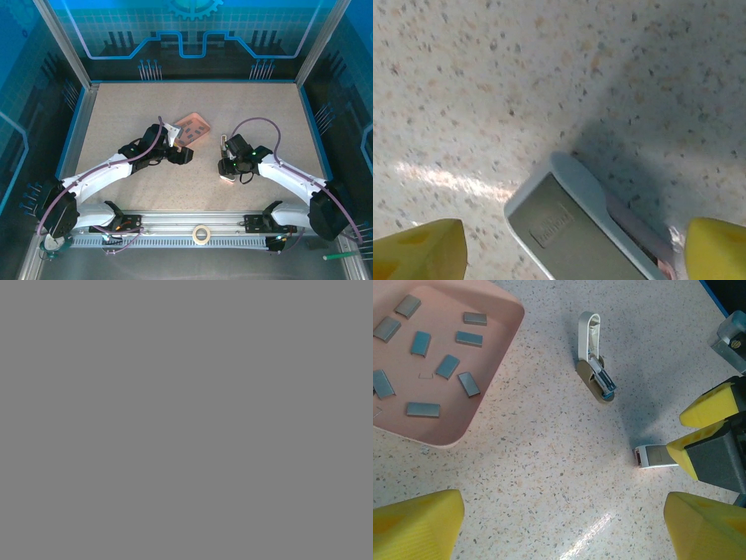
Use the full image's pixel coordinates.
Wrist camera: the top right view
| pre-approach end effector alignment for the small grey-faced block seen at x=587, y=248 | right: 0 inches, then down: 1 inch |
